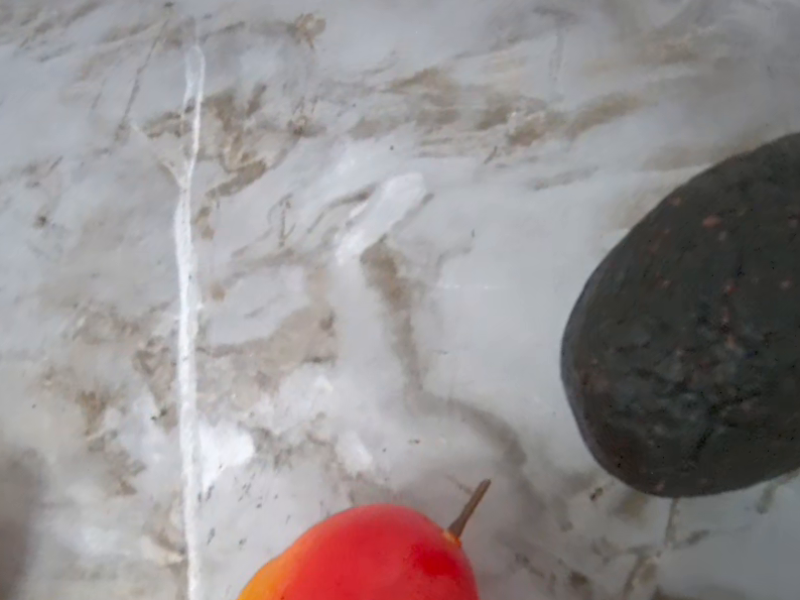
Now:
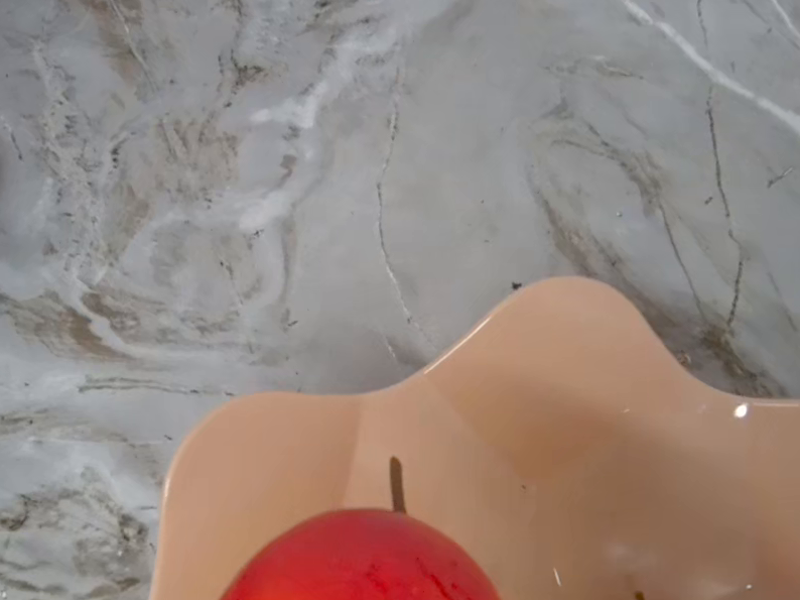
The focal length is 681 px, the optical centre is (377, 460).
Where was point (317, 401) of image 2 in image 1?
out of view
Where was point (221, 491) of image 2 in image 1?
out of view
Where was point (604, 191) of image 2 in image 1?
out of view
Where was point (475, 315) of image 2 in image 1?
out of view
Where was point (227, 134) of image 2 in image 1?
out of view
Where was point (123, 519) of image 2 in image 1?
out of view
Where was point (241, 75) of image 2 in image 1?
out of view
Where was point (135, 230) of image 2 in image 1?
out of view
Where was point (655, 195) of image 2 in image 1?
out of view
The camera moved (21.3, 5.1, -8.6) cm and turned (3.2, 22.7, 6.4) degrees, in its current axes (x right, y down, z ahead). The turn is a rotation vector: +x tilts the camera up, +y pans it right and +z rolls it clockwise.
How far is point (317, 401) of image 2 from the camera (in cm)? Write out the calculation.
In image 1: out of view, so can't triangulate
Estimated depth ≈ 17.2 cm
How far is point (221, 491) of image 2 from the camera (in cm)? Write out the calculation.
In image 1: out of view, so can't triangulate
Estimated depth ≈ 16.6 cm
